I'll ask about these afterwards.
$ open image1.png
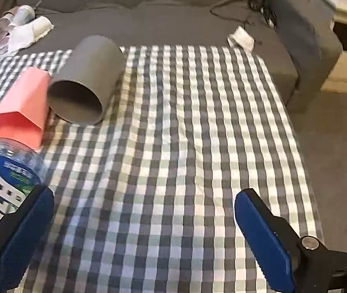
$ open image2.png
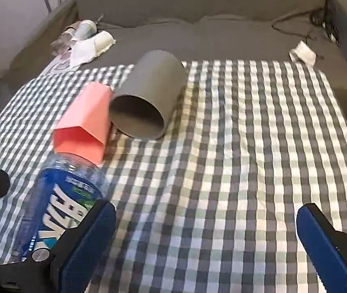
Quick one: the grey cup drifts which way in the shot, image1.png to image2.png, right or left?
right
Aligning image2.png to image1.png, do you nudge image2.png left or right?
left
